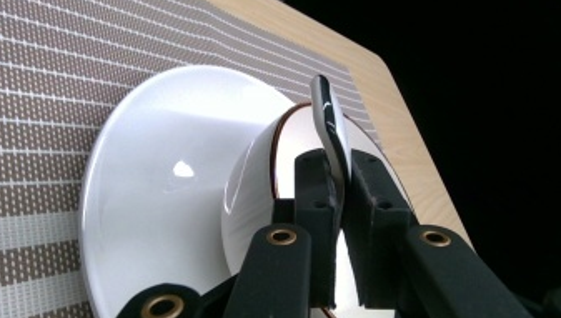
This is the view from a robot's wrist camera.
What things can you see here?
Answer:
A white plate, a white cup or bowl with a dark rim, a shiny metal utensil, a striped woven mat, a wooden table and a black gripper.
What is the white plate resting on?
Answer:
A striped woven mat.
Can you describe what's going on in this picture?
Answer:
A black gripper holds a shiny metal utensil over a white cup or bowl with a dark rim, beside a white plate on a striped mat.
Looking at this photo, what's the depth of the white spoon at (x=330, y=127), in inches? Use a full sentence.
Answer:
The camera's distance to the white spoon at (x=330, y=127) comes out to 3.8 inches.
